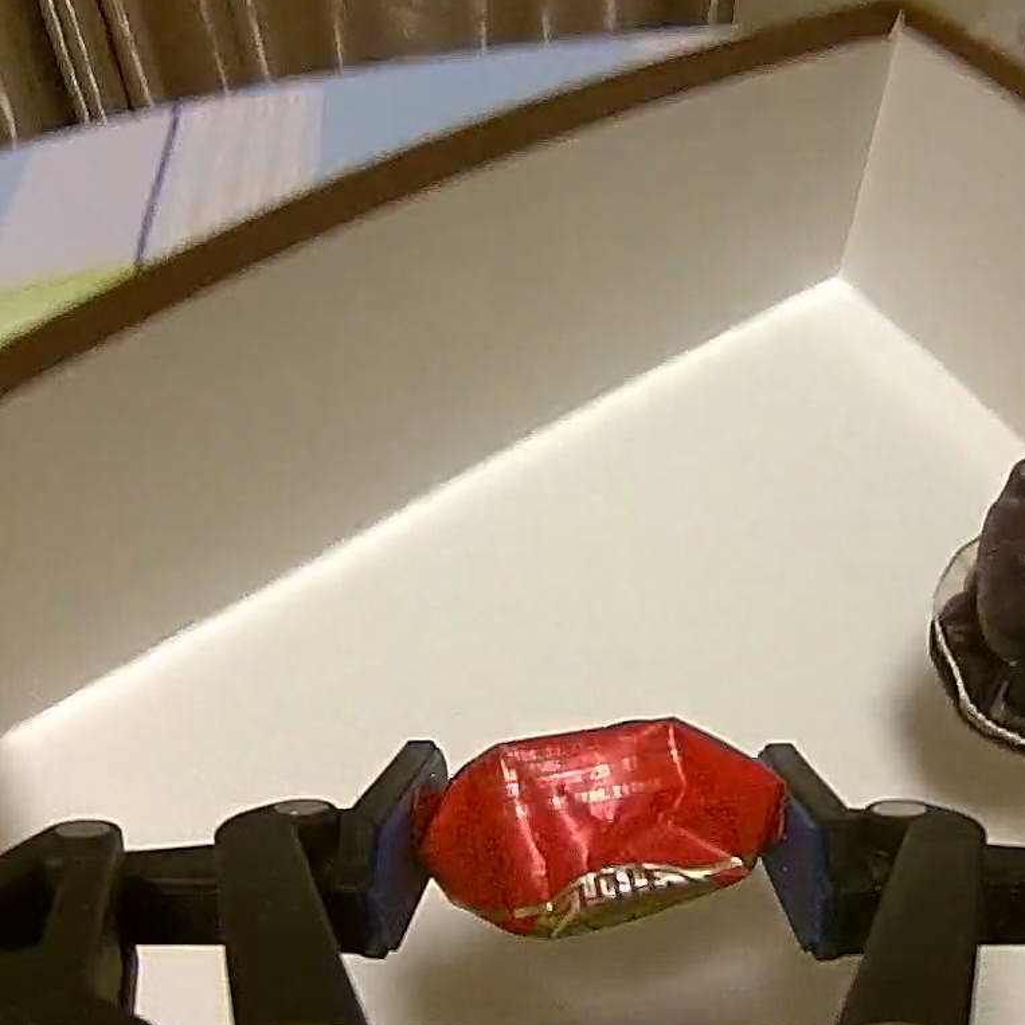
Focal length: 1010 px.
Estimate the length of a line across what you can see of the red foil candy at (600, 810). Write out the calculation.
Physical size ≈ 2.6 cm
Endpoints: (586, 729), (618, 912)
Size in pixels = √((618 − 586)² + (912 − 729)²) = 186 px
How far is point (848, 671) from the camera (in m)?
0.265
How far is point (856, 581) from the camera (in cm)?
28.1
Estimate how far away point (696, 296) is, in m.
0.304
